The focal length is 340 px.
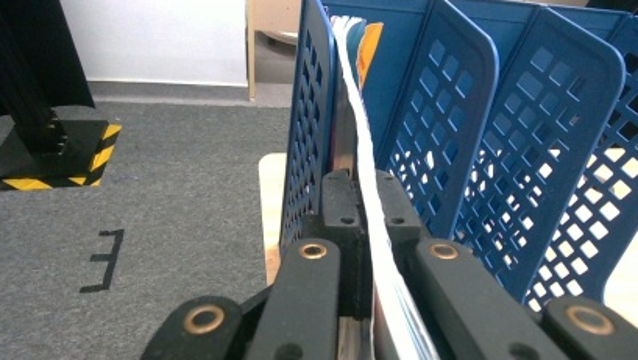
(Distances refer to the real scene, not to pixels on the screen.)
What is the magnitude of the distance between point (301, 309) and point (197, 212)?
1.130 metres

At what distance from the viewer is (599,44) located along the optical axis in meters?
0.191

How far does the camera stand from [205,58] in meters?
1.421

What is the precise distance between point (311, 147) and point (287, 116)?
1383 millimetres

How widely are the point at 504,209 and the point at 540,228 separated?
3.3 cm

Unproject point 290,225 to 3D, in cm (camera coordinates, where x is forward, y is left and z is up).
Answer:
(28.6, 2.4, -3.8)

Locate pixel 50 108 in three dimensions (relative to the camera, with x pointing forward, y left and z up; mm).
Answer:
(1160, 918, 246)

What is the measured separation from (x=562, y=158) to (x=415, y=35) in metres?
0.127

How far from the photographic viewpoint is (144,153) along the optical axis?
1.263 meters

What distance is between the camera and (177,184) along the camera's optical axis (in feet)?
3.881

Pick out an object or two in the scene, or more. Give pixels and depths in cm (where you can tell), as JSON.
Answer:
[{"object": "blue file rack", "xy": [492, 137], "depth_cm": 28.0}, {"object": "thin magazine", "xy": [365, 147]}]

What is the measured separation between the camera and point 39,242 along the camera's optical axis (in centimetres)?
97.4

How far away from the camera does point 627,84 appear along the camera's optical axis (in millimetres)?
251

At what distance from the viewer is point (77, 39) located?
1.292 metres

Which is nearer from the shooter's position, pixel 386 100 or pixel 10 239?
pixel 386 100

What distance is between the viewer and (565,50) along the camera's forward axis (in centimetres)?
21.3

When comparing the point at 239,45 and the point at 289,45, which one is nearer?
the point at 239,45

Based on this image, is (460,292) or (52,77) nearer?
(460,292)
